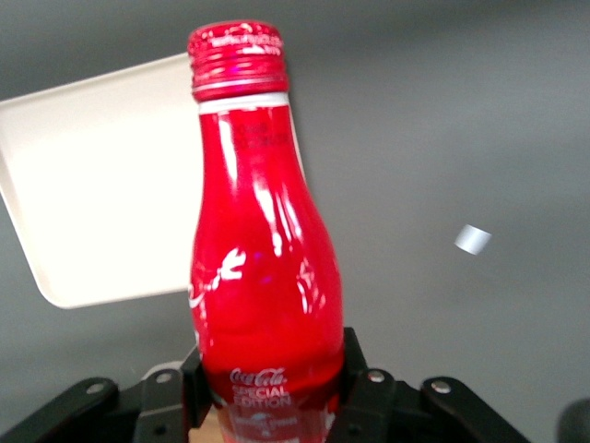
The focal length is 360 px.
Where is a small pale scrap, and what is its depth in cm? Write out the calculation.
Position in the image: (471, 239)
Edge pixels: (459, 233), (485, 246)
Size in the image = sqrt((485 - 459)^2 + (246 - 233)^2) = 29 px
Actual size: about 3.3 cm
Distance = focal length * actual size / size in the image = 360 * 3.3 / 29 = 41.0 cm
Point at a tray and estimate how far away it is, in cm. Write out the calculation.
Position in the image: (83, 193)
Edge pixels: (85, 80), (128, 298)
Size in the image = sqrt((128 - 85)^2 + (298 - 80)^2) = 222 px
Actual size: about 27.7 cm
Distance = focal length * actual size / size in the image = 360 * 27.7 / 222 = 44.9 cm
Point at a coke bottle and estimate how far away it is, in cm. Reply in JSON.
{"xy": [263, 249], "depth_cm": 10.7}
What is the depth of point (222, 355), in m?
0.113
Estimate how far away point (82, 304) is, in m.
0.481
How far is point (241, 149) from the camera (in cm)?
10.4
